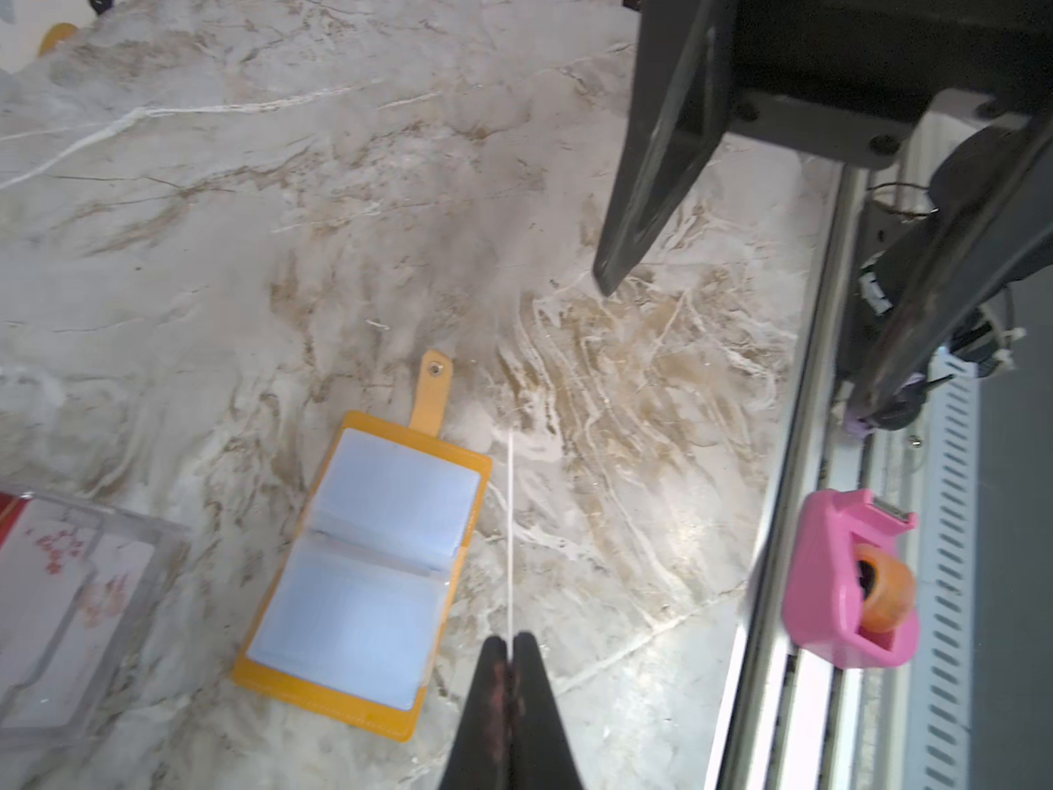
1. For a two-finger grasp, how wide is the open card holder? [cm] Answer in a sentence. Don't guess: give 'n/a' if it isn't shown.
The physical width of the open card holder comes out to 10.1 cm.
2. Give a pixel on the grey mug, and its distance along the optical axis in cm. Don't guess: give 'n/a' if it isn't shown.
n/a
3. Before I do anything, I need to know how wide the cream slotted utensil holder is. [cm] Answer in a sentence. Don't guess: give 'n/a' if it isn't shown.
n/a
